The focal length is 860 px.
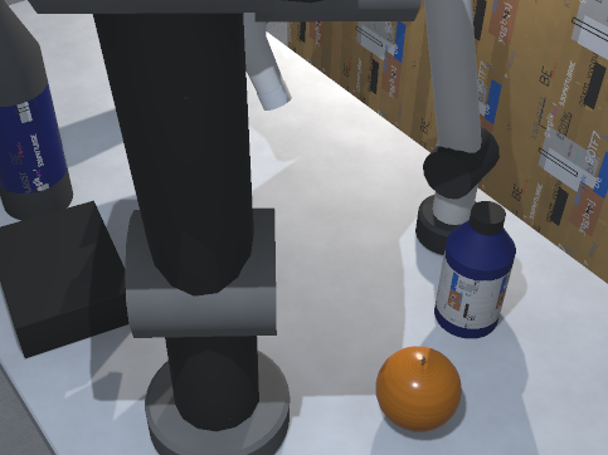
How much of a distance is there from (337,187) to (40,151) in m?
0.324

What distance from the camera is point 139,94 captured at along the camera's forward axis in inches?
16.39

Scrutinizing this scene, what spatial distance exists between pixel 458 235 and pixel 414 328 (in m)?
0.112

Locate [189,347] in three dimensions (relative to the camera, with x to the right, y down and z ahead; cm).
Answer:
(-8.4, 8.8, 62.5)

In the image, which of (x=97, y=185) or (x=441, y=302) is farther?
(x=97, y=185)

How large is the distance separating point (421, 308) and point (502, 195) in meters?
0.543

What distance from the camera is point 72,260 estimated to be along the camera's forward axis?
2.697 ft

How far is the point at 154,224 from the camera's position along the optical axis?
1.700 ft

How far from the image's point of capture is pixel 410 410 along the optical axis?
698mm

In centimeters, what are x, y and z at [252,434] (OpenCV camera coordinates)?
(-4.2, 16.8, 69.4)

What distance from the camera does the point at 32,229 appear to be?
853mm

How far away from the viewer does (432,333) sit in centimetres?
81.9

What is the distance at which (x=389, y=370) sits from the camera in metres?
0.715

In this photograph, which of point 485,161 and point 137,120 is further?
point 485,161

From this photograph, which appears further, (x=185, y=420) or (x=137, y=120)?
(x=185, y=420)

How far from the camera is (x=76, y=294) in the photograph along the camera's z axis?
79.0 centimetres

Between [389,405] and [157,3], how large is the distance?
0.446 metres
